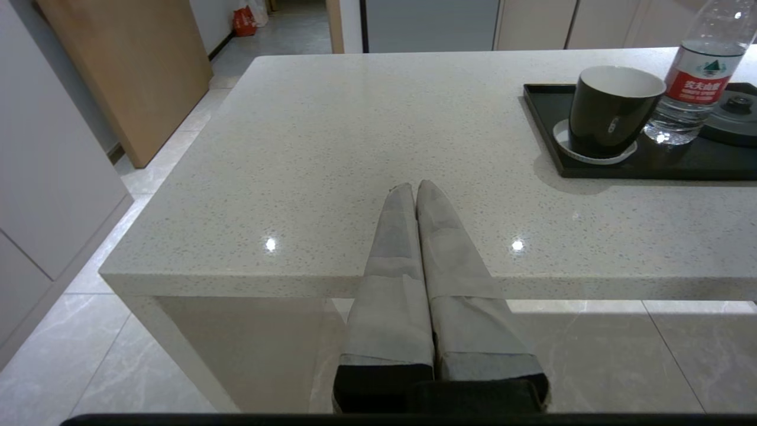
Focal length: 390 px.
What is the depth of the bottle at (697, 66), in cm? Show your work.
Actual size: about 6.5 cm
Edge pixels: (676, 54), (726, 83)
Apparent size = sqrt((726 - 676)^2 + (83 - 54)^2) = 58 px
Depth = focal length * actual size / apparent size = 390 * 6.5 / 58 = 43.7 cm
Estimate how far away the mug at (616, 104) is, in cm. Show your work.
Actual size: about 11.4 cm
Edge pixels: (603, 157), (626, 66)
Apparent size = sqrt((626 - 603)^2 + (157 - 66)^2) = 94 px
Depth = focal length * actual size / apparent size = 390 * 11.4 / 94 = 47.3 cm
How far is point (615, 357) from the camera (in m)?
1.108
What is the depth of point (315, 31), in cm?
352.2
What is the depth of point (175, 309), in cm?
42.8
